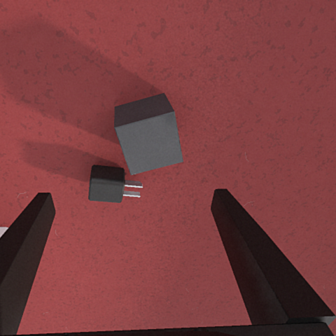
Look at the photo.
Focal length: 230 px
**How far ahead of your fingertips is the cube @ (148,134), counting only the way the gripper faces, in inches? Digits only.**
2.4

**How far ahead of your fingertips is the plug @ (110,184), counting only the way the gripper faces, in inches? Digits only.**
3.0

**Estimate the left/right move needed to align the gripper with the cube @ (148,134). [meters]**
right by 0.012

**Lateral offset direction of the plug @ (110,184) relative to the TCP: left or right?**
left

